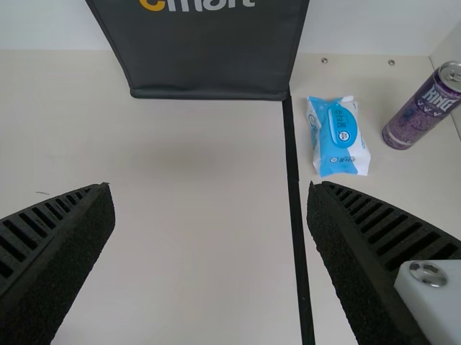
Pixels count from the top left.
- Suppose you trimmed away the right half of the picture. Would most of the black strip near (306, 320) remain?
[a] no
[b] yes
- a
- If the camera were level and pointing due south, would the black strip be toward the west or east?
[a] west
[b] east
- a
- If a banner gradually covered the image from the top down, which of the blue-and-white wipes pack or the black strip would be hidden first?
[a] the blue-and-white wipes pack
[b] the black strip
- a
